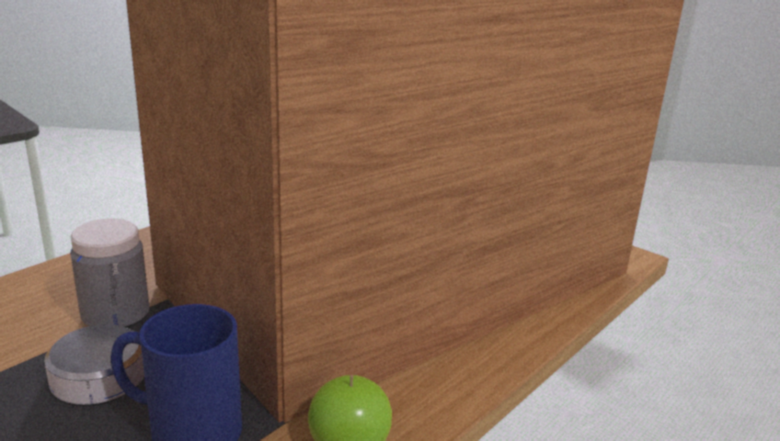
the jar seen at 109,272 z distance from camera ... 72.2 centimetres.
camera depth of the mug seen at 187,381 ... 56.0 centimetres.
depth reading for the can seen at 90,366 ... 64.4 centimetres.
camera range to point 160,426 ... 58.5 centimetres.
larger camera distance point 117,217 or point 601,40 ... Point 117,217.
